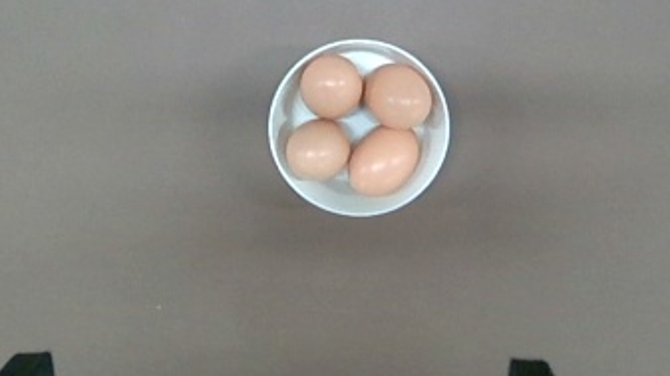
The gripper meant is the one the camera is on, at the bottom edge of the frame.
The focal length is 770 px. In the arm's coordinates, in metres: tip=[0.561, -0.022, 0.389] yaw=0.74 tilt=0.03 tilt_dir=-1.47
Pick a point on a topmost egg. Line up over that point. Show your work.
Topmost egg: at (331, 82)
Going straight down, the gripper lands at: (327, 111)
Error right in the picture ~ 0.003 m
Error up in the picture ~ 0.019 m
Picture right, in the arm's axes = (cos(yaw), sin(yaw)) = (cos(0.74), sin(0.74)) = (0.738, 0.674)
Picture up, in the arm's axes = (-sin(yaw), cos(yaw)) = (-0.674, 0.738)
Move = error right * picture right + error up * picture up = 0.003 * (0.738, 0.674) + 0.019 * (-0.674, 0.738) = (-0.011, 0.016) m
Target = tip + move = (0.561, -0.022) + (-0.011, 0.016) = (0.550, -0.006) m
Length of the move = sqrt((-0.011)**2 + 0.016**2) = 0.019 m
Already lined up (within 0.02 m)? 0.019 < 0.02, so yes
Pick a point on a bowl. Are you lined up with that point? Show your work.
Bowl: at (331, 195)
Going straight down, the gripper lands at: (327, 111)
Error right in the picture ~ 0.001 m
Error up in the picture ~ -0.062 m
Picture right, in the arm's axes = (cos(yaw), sin(yaw)) = (cos(0.74), sin(0.74)) = (0.738, 0.674)
Picture up, in the arm's axes = (-sin(yaw), cos(yaw)) = (-0.674, 0.738)
Move = error right * picture right + error up * picture up = 0.001 * (0.738, 0.674) + (-0.062) * (-0.674, 0.738) = (0.043, -0.045) m
Target = tip + move = (0.561, -0.022) + (0.043, -0.045) = (0.604, -0.067) m
Length of the move = sqrt(0.043**2 + (-0.045)**2) = 0.062 m
Lined up (within 0.02 m)? 0.062 >= 0.02, so no
